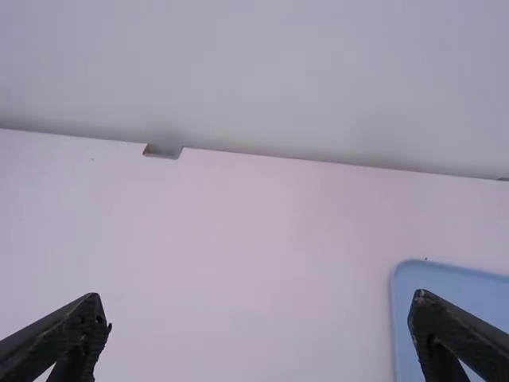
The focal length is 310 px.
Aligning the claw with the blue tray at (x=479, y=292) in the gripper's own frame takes 0.267 m to the right and 0.194 m down.
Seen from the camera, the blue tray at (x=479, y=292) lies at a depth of 0.370 m.
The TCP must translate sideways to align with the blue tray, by 0.267 m to the right.
